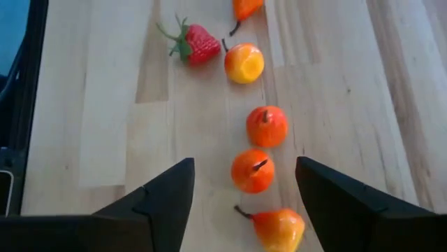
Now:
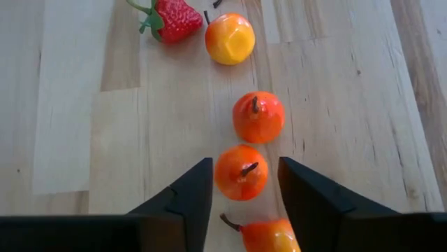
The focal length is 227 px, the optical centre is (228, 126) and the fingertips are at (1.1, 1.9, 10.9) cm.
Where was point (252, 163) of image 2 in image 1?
[262, 163]
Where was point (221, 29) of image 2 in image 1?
[237, 55]
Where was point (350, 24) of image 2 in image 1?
[342, 52]
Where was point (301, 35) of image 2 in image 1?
[302, 60]
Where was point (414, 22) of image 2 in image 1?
[394, 50]
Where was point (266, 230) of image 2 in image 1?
[272, 218]
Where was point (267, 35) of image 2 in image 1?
[273, 59]
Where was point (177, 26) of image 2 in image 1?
[201, 52]
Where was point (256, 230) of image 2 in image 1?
[264, 218]
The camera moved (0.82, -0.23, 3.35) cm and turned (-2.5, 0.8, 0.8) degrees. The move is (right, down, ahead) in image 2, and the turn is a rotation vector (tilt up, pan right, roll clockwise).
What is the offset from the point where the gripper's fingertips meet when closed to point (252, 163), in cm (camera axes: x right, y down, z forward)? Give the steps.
In image 1: (262, 163)
Lens distortion: small, but the parallax is too slight for a reliable depth
Estimated depth ≈ 12.3 cm
Right of the camera = (x - centre x) * depth / focal length = (252 - 228) * 12.3 / 227 = 1.3 cm
Down from the camera = (y - centre y) * depth / focal length = (163 - 126) * 12.3 / 227 = 2.0 cm
From the fingertips = (right, down, depth) - fingertips = (1.3, 2.0, 12.3) - (1.1, 1.9, 10.9) = (0.2, 0.1, 1.4) cm
Between the fingers? maybe
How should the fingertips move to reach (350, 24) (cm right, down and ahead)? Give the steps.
In image 1: (342, 52)
Lens distortion: small
Corrected for the turn = (342, 52) rotated by (2.5, -0.8, -0.8) degrees = (339, 40)
Shift in y = 40 - 24 = 16 px
Pixels from centre = 40 - 126 = -86 px
Depth = (focal length * move down - pixels from centre * move ahead) / shift = (227 * (-0.23) - (-86) * 3.35) / 16 = (-52.21 - (-288.1)) / 16 = 235.89 / 16 = 14.7 cm
Right of the camera ≈ 8.0 cm
Down from the camera ≈ -6.7 cm
From the fingertips = (right, down, depth) - fingertips = (8.0, -6.7, 14.7) - (1.1, 1.9, 10.9) = (6.9, -8.6, 3.8) cm
Between the fingers? no
